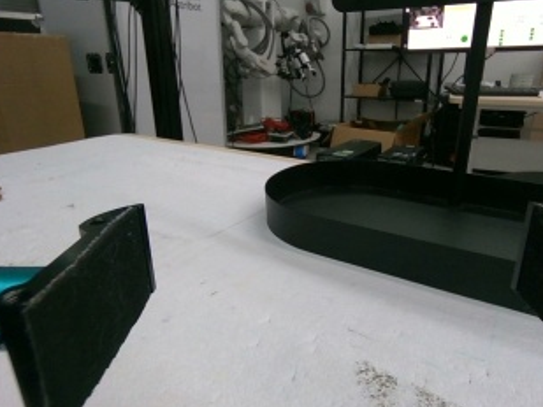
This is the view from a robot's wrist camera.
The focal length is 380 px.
is pixel 120,390 closer than 0.38 metres to the camera
(A) Yes
(B) No
=> A
Of pixel 341,153 and pixel 417,290, which sits deeper in the scene?
(A) pixel 417,290
(B) pixel 341,153
=> B
What depth would a depth sensor at the camera report for pixel 204,67?
(A) 1.5 metres
(B) 2.4 metres
=> B
Distance of pixel 415,109 from the lens?
(A) 2.9 metres
(B) 6.3 metres
=> A
I need to know if pixel 250,165 is closer than 0.2 metres to the camera.
(A) Yes
(B) No
=> B
